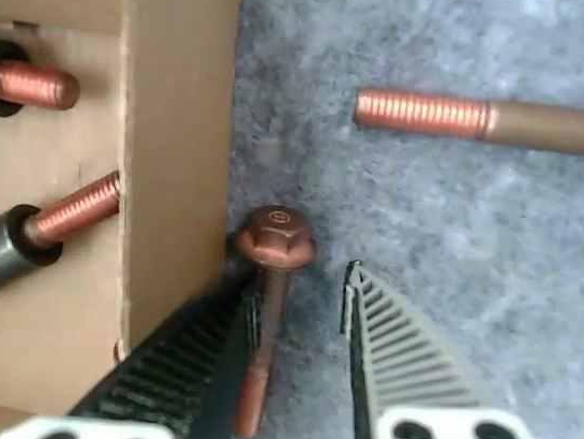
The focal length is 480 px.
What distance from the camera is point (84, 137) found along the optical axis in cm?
12.2

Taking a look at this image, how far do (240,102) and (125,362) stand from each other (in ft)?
0.206

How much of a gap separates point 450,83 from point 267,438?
116 mm

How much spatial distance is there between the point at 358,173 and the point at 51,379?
0.377 feet

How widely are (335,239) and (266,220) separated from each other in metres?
0.023

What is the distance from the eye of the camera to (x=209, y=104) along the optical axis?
0.100 meters

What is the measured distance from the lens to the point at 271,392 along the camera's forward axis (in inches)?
5.72

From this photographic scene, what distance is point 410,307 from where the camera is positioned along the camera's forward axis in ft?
0.344

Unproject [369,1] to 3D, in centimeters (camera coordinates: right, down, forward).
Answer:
(1.7, -4.7, 10.4)

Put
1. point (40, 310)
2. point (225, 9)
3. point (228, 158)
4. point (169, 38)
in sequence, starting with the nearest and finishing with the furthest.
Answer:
point (169, 38)
point (225, 9)
point (228, 158)
point (40, 310)

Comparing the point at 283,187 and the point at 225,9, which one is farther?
the point at 283,187

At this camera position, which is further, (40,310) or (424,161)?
(40,310)

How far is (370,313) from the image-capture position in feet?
0.342

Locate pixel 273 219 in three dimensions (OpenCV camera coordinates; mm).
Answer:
(-4, 0, 111)

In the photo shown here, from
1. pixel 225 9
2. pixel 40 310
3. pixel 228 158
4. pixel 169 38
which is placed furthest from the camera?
pixel 40 310

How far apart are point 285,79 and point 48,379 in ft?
0.388

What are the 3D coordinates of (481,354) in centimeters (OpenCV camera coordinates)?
(5.1, 3.6, 13.2)

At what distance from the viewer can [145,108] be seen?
0.074 metres

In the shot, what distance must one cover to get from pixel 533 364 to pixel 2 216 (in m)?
0.143

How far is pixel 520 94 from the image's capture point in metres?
0.107

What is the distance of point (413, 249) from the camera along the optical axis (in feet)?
0.405

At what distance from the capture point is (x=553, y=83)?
0.344 feet

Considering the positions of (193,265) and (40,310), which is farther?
(40,310)
